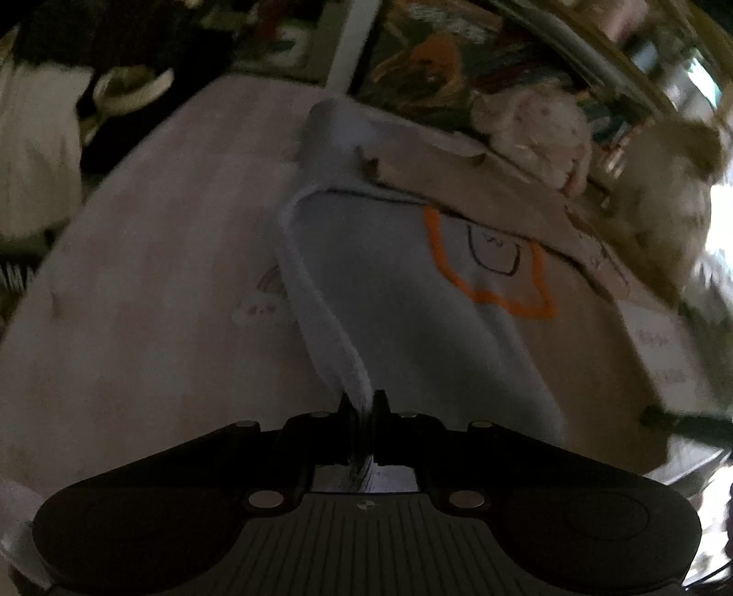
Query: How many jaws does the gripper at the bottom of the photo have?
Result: The gripper has two jaws.
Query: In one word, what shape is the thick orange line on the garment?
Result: U-shaped
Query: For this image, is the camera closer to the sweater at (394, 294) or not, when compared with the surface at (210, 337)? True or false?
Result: False.
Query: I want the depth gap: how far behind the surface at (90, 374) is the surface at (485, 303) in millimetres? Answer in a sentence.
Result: I'd say 102 millimeters.
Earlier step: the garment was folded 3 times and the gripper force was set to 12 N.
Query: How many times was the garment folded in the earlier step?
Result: 3 times
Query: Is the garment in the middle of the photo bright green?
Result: No, it is mostly grey.
